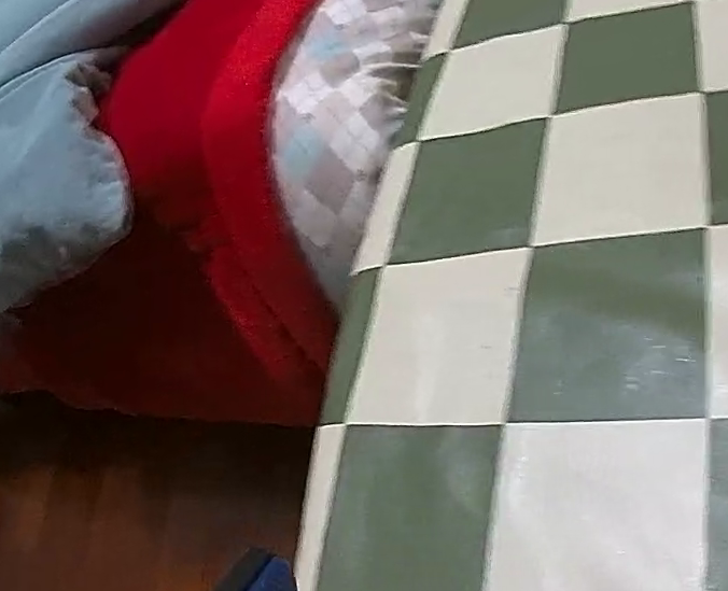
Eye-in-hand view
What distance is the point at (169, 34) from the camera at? 0.556 m
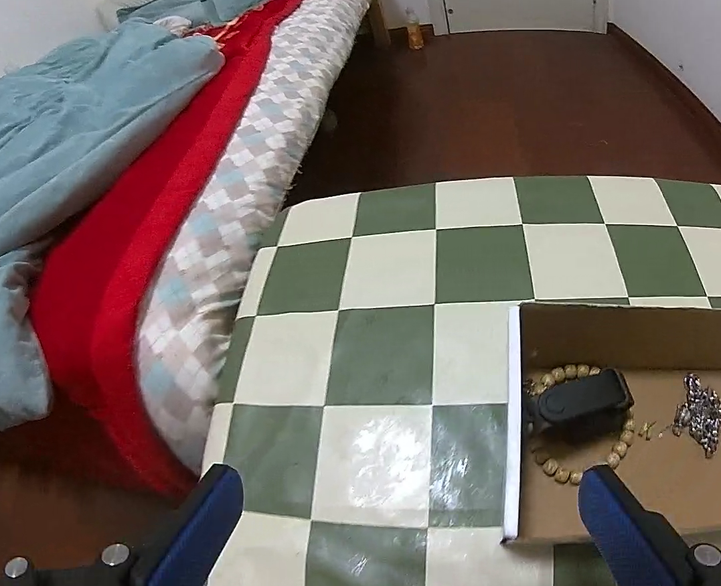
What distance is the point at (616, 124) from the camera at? 1.078 m
